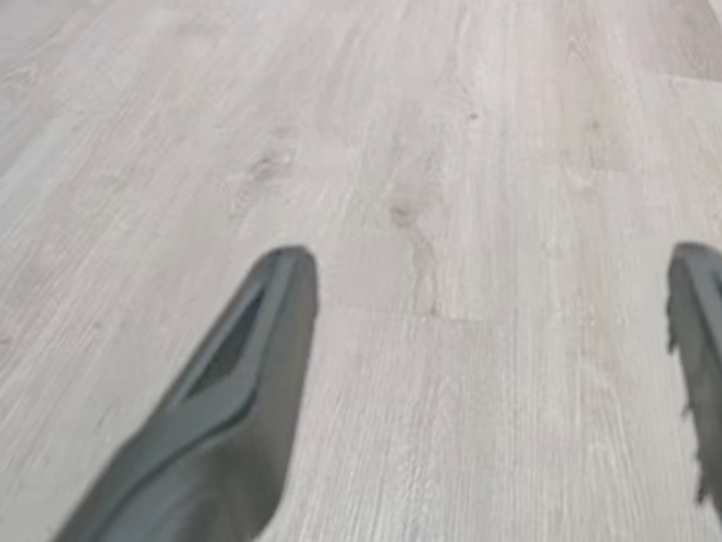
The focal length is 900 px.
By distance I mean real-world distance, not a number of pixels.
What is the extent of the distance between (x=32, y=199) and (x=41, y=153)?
0.291 feet

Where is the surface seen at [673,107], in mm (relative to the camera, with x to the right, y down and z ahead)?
(443, -234, 1220)

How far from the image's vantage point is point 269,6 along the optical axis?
139.4cm

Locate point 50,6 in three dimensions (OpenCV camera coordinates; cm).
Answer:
(-44.6, -38.7, 134.8)

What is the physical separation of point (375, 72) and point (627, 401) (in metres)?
0.643

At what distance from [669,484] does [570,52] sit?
0.805 metres

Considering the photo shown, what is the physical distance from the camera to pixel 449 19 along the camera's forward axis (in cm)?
140.5

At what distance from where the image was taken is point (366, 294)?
89.0cm

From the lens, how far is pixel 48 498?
71.1cm

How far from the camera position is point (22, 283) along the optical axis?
2.918 feet

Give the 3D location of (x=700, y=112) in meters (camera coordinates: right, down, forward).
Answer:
(0.479, -0.224, 1.206)

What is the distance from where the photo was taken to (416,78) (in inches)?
48.69

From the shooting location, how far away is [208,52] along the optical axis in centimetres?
126.3

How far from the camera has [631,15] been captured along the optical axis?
1.473 meters

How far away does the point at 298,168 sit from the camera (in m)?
1.054
